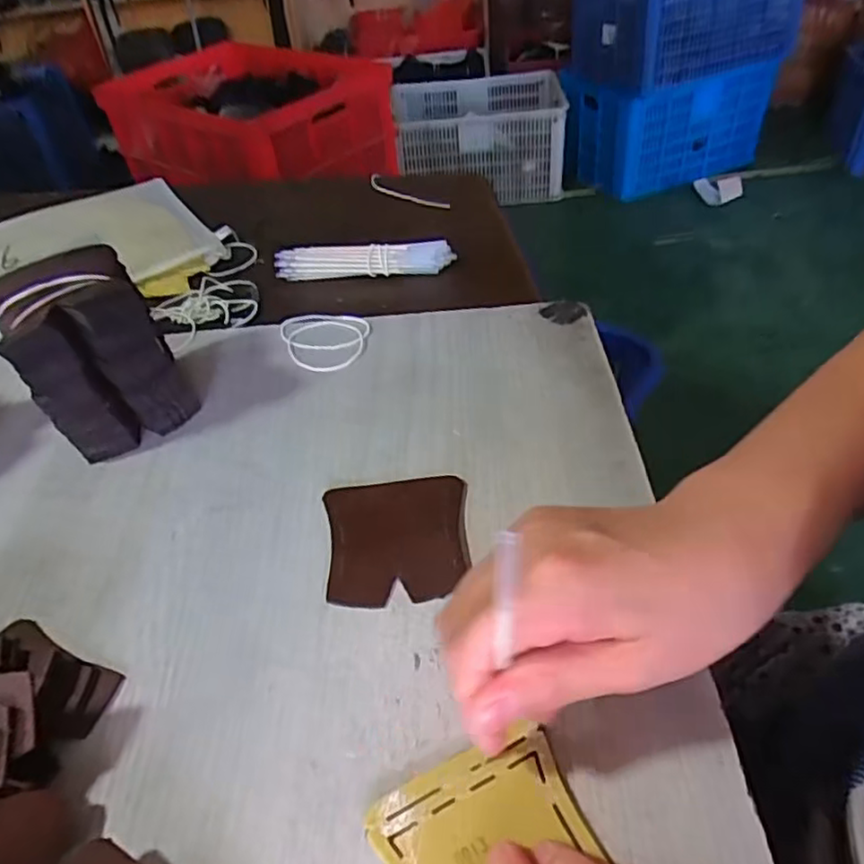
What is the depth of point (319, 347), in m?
0.480
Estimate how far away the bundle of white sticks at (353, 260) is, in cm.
54.7
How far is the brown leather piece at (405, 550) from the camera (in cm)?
34.7
